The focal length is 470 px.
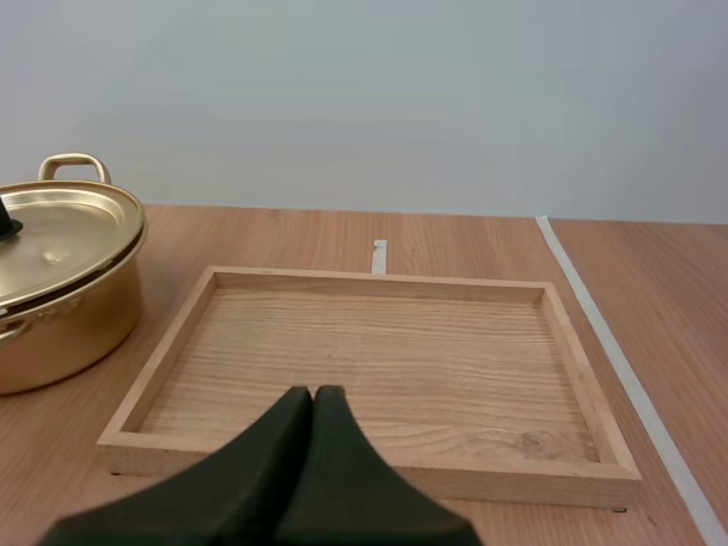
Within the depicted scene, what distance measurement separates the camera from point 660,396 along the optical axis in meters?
0.281

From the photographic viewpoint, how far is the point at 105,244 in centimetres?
28.9

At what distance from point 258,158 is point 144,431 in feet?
0.954

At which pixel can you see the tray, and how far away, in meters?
(544, 472), 0.212 meters

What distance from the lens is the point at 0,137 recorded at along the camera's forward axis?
0.465 meters

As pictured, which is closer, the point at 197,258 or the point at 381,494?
the point at 381,494

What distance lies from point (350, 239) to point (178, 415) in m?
0.230

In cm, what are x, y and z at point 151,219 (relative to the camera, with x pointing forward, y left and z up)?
(46.8, 21.5, 5.4)

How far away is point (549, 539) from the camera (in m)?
0.210

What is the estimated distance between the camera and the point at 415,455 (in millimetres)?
220

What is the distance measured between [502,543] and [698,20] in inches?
16.30

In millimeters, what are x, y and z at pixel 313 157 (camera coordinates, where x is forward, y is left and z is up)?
(455, 49, 113)

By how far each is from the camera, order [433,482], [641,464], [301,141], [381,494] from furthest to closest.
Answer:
1. [301,141]
2. [641,464]
3. [433,482]
4. [381,494]

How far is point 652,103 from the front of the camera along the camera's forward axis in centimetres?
40.4

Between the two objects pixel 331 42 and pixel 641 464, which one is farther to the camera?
pixel 331 42

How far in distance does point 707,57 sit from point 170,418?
486 millimetres

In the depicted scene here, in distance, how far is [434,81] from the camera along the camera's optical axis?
407mm

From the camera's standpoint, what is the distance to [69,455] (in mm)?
245
